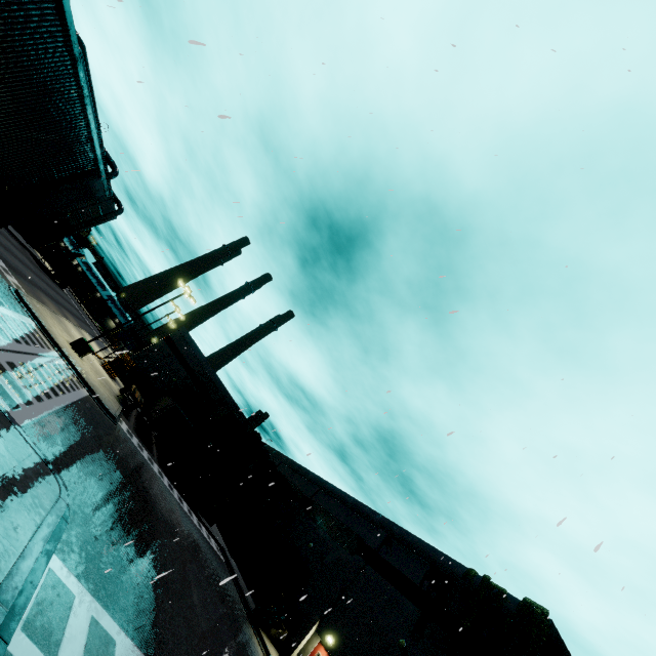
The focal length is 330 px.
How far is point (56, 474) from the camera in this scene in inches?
358

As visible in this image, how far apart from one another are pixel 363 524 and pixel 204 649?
58.4 ft

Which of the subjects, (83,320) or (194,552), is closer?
(194,552)

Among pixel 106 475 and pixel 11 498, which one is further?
pixel 106 475

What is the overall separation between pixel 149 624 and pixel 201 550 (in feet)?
48.2

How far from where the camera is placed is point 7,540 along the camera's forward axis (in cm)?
575

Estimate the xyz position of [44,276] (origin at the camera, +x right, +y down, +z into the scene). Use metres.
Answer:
(-41.64, -7.60, 48.19)

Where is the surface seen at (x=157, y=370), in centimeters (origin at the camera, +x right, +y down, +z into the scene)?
(-2480, 618, 4766)

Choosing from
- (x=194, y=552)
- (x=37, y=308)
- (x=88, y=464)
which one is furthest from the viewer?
(x=37, y=308)

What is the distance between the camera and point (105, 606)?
769cm

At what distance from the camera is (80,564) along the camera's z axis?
790 cm

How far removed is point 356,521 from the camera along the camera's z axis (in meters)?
27.6

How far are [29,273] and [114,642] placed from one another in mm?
40483

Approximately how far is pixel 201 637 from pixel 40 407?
10.3 m

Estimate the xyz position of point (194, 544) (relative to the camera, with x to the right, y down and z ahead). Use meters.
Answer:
(-8.53, 13.82, 20.91)

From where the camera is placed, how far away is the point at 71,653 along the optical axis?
19.1ft

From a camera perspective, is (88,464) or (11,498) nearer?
(11,498)

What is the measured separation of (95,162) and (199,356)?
46149mm

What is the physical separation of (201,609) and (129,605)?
684 cm

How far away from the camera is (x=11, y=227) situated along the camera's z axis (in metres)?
48.4

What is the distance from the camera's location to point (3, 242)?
32.2m

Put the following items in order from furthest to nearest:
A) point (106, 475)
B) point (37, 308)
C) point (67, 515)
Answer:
point (37, 308), point (106, 475), point (67, 515)

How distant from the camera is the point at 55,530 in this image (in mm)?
7734
